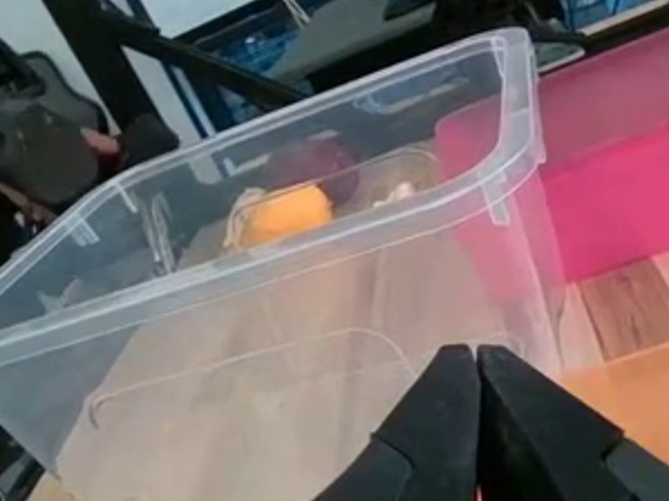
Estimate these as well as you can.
Point [128, 327] — depth?
Options: 25cm | 45cm | 80cm | 14cm
Answer:
25cm
What's farther from the viewpoint: point [430, 484] or point [457, 338]?
Options: point [430, 484] | point [457, 338]
Answer:
point [457, 338]
How far is point [251, 303] from me, looking through this camera?
Options: 12cm | 24cm | 3cm | 6cm
Answer:
24cm
Point [457, 338] from point [155, 265], distance?
Options: 24cm | 11cm
Answer:
24cm
Distance of point [645, 188] from the lens?
Options: 37cm | 19cm
Answer:
37cm
Find out if point [155, 265] is farther than 70cm from the camera
Options: No | Yes
Answer:
No
How far is point [86, 231] from me, looking through this camera?
Options: 40cm | 69cm | 13cm | 23cm
Answer:
40cm
Quick check: how far is point [645, 188] from point [251, 303]?
Options: 35cm | 24cm
Answer:
24cm
